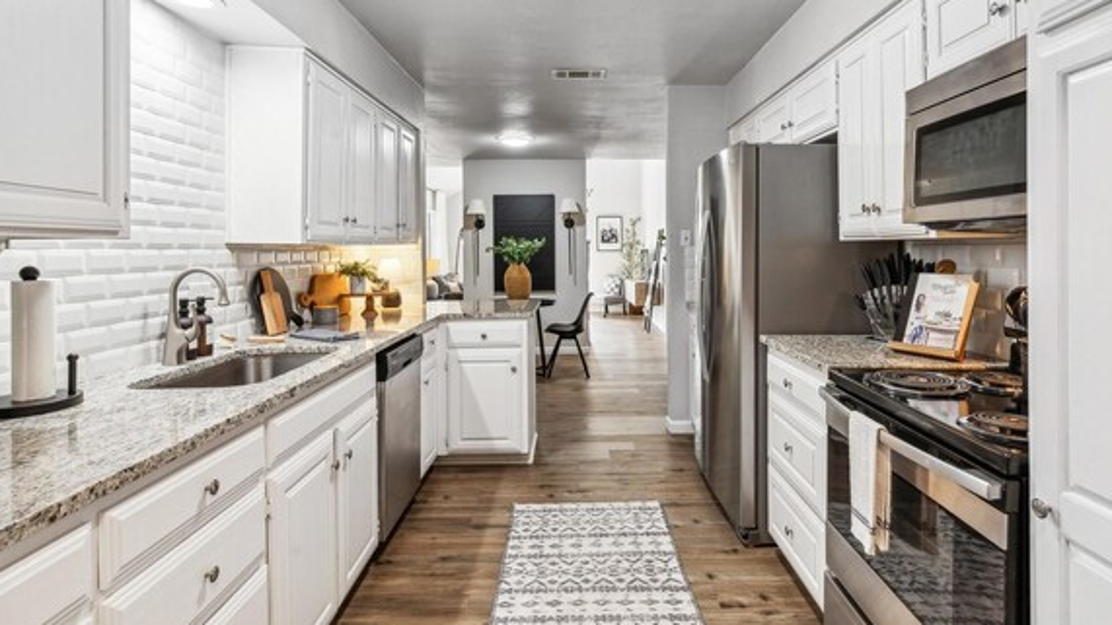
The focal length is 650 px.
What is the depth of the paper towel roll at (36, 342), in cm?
147.1
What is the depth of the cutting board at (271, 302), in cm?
284.1
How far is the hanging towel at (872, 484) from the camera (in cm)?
168.1
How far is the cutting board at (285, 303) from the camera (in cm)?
294.9
